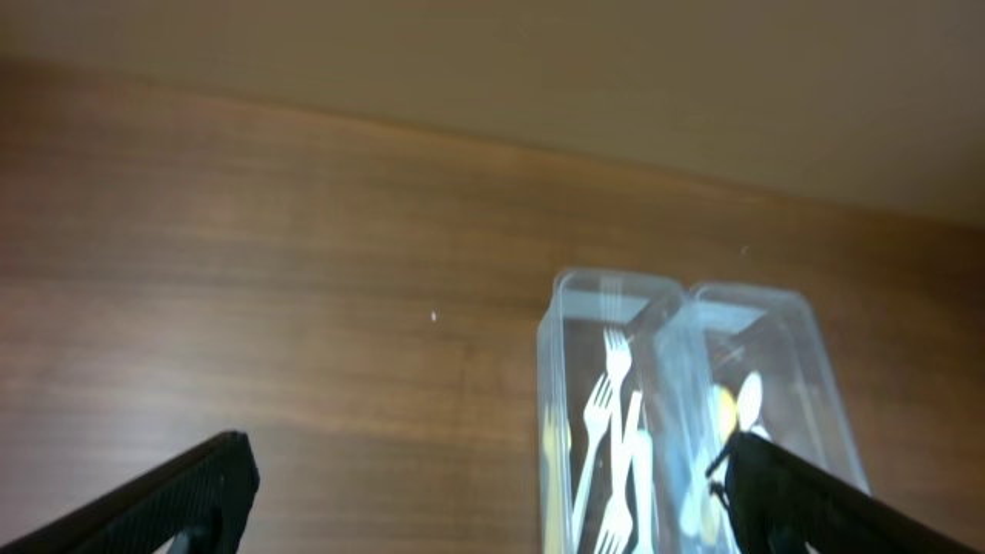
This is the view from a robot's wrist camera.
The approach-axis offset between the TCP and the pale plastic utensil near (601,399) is 33.7 cm.
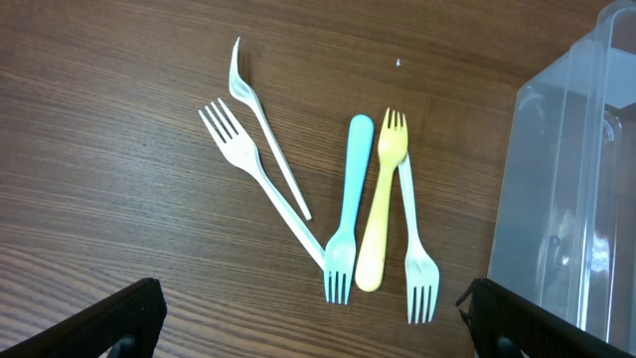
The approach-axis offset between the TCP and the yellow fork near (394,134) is 20.1 cm.
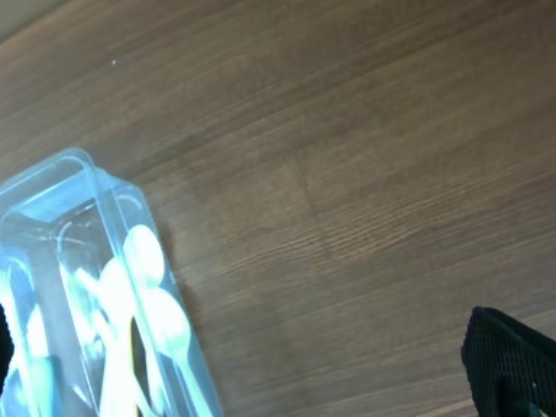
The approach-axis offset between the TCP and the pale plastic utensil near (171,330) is 23.7 cm.
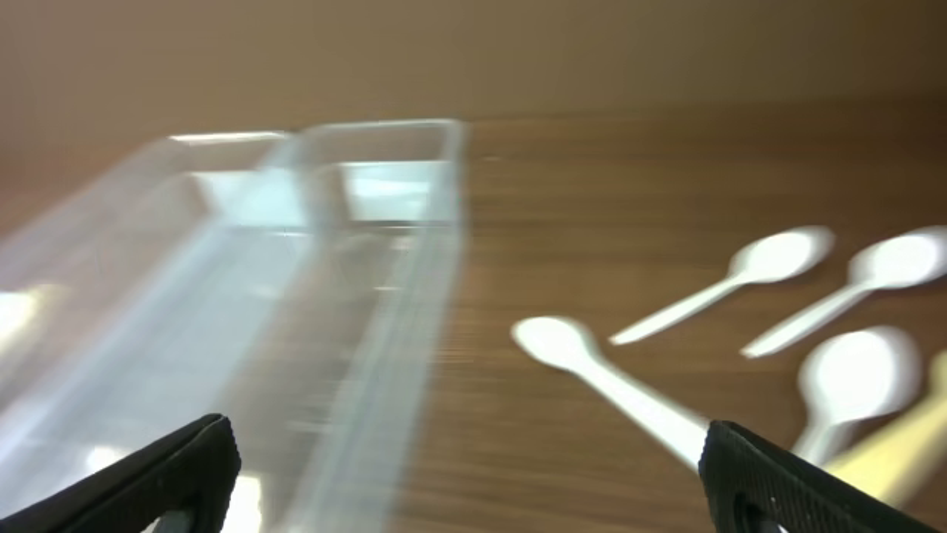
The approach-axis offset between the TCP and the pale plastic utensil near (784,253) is 24.5 cm.
